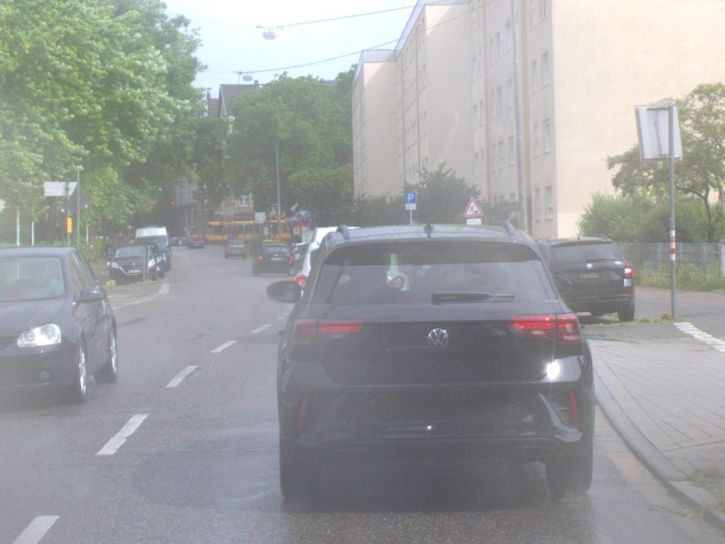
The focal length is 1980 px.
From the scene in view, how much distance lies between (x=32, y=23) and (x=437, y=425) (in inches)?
2034

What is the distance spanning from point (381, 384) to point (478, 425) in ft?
1.83

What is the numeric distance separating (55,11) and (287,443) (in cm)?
5138

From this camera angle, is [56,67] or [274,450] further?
[56,67]

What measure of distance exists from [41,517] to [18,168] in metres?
48.8

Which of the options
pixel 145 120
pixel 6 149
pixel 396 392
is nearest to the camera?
pixel 396 392

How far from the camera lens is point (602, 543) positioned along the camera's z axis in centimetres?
1035

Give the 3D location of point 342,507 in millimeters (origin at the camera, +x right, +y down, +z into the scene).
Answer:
(-104, 1237, 10468)

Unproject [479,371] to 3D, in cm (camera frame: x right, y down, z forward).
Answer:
(62, 52, 1049)

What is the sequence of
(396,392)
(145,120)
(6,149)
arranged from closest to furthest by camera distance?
(396,392) → (6,149) → (145,120)

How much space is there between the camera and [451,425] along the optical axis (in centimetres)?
1031

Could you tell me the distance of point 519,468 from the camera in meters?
10.5

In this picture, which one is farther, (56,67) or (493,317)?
(56,67)

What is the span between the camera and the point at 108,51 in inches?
2366

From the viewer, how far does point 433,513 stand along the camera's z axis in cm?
1034

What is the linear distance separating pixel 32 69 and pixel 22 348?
4298 centimetres

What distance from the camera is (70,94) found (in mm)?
59633

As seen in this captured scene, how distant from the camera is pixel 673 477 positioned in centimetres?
1192

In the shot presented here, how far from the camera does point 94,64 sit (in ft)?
195

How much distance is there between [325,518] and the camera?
34.1 feet

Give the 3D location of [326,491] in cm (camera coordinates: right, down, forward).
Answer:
(-19, 115, 1040)

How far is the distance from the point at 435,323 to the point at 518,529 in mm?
1151

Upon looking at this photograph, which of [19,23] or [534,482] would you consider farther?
[19,23]
